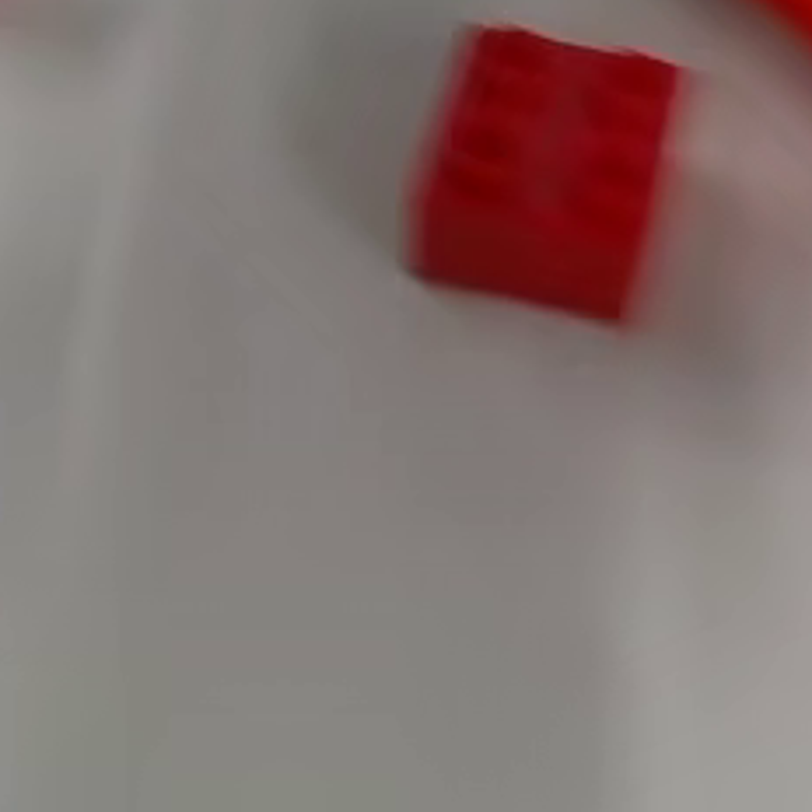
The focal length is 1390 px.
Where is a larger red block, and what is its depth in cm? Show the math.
Location: (544, 169)
Opposite edges: (515, 299), (571, 43)
Apparent span = √((571 − 515)² + (299 − 43)²) = 262 px
Actual span ≈ 3.7 cm
Depth = focal length × actual span ÷ apparent span = 1390 × 3.7 ÷ 262 = 19.6 cm
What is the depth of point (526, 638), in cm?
17.0
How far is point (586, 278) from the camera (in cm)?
18.7
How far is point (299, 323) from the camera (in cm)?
19.6
